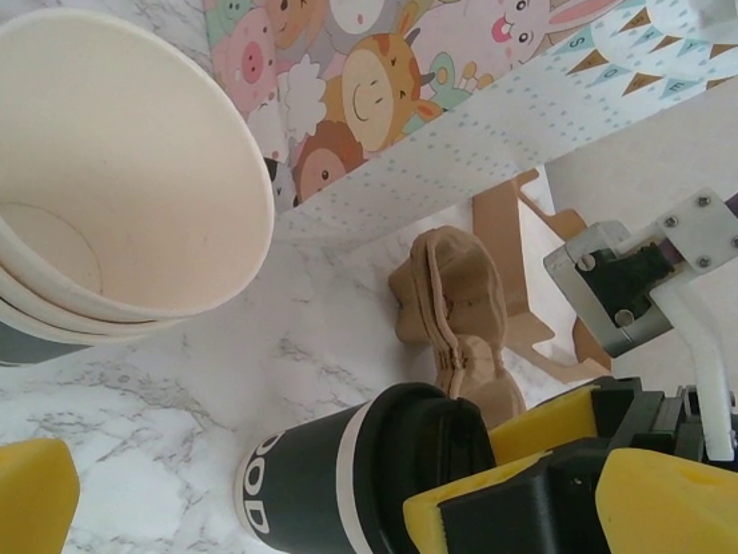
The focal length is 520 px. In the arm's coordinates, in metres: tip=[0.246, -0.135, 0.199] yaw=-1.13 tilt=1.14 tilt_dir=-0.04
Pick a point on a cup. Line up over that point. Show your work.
Cup: at (322, 490)
Going straight down, the gripper lands at: (21, 502)
Gap right in the picture ≈ 0.096 m
Gap up in the picture ≈ 0.008 m
Picture right, in the arm's axes = (cos(yaw), sin(yaw)) = (cos(-1.13), sin(-1.13)) = (0.427, -0.904)
Picture up, in the arm's axes = (-sin(yaw), cos(yaw)) = (0.904, 0.427)
Move = gap right · picture right + gap up · picture up = 0.096 · (0.427, -0.904) + 0.008 · (0.904, 0.427) = (0.048, -0.083) m
New position = tip + move = (0.246, -0.135) + (0.048, -0.083) = (0.294, -0.218) m
Length of the move = √(0.048² + (-0.083)²) = 0.096 m
Lined up already (within 0.02 m)? 0.096 ≥ 0.02, so no
